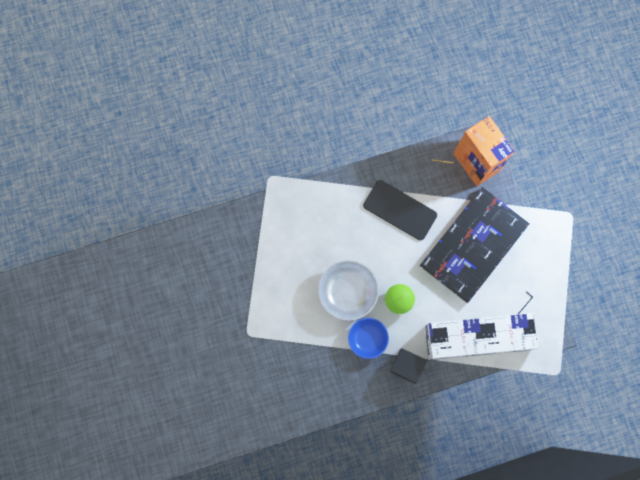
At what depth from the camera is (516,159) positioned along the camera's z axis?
276.2cm

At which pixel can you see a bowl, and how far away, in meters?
(348, 290), 2.074 meters

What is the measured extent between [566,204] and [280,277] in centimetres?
104.1

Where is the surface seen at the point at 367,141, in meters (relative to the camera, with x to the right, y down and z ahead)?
(0.137, -0.283, 2.768)

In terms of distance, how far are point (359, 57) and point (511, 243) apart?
0.962 metres

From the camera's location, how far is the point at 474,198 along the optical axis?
2.092 metres

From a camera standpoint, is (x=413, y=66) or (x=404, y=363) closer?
(x=404, y=363)

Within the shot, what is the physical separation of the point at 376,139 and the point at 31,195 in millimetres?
996

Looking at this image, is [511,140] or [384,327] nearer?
[384,327]

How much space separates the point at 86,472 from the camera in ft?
6.588

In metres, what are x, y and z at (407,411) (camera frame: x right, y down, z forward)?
(0.239, 0.469, 2.633)

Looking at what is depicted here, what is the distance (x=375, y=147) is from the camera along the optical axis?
276.5 cm

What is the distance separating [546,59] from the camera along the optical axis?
2816mm

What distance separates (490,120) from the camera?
1.972 metres

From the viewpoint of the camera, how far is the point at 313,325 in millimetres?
2064

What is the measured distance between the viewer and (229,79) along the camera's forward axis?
2.798 m

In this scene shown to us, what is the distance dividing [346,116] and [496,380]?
2.818 feet

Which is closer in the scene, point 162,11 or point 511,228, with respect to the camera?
point 511,228
